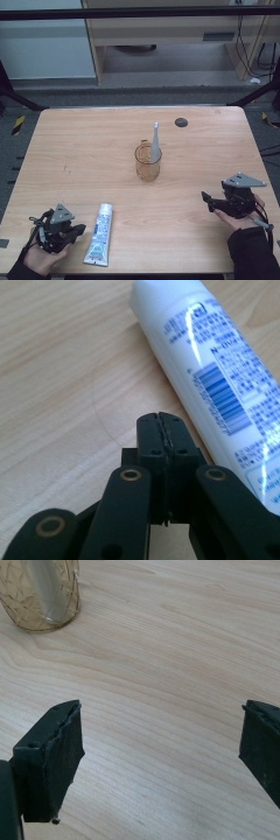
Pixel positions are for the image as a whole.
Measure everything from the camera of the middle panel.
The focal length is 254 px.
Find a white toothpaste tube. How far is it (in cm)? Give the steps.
Location: (239, 397)
Edge pixels: (203, 439), (277, 382)
Apparent size = sqrt((277 - 203)^2 + (439 - 382)^2) = 93 px
Real size ≈ 4.3 cm
Depth = focal length * real size / apparent size = 254 * 4.3 / 93 = 11.7 cm
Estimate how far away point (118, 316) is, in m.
0.159
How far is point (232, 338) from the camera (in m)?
0.118
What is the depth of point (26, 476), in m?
0.121
